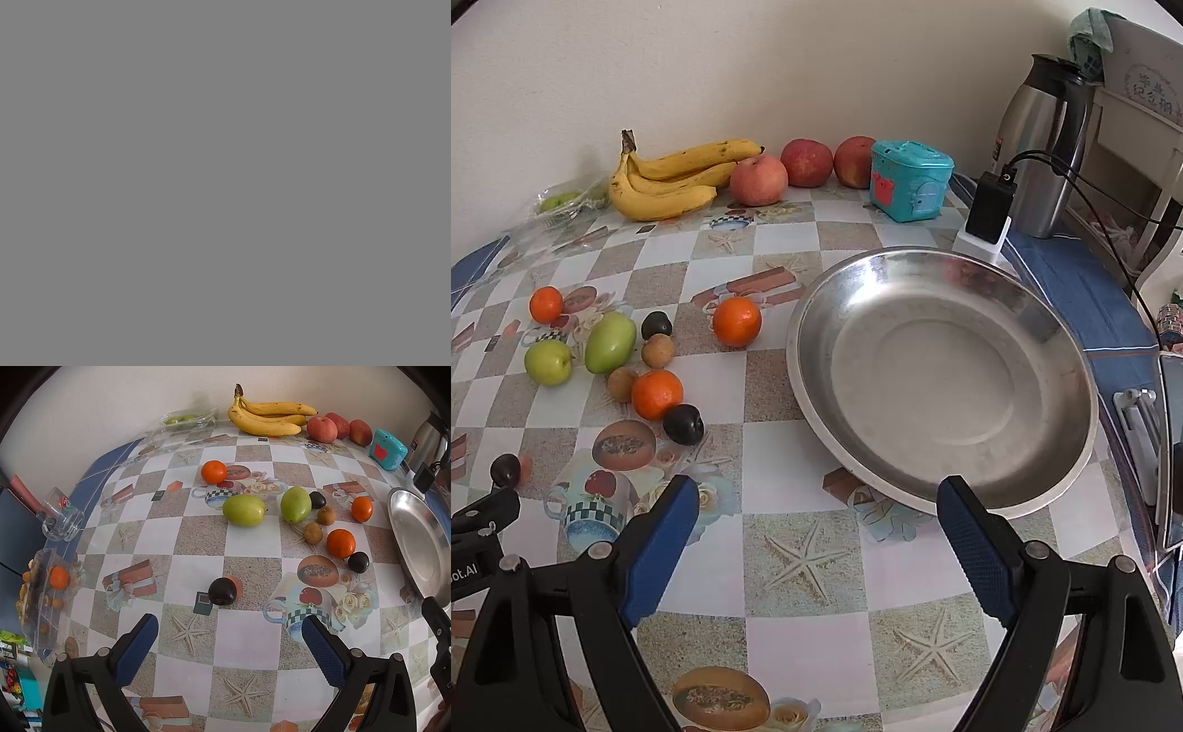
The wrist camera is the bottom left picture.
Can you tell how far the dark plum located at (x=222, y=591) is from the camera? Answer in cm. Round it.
16
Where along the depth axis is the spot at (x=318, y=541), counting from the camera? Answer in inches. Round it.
7
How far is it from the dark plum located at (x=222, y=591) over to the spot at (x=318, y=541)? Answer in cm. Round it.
12
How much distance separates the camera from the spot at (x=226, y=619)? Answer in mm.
171
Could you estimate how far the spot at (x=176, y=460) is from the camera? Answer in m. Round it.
0.29
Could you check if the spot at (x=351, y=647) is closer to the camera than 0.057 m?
No.
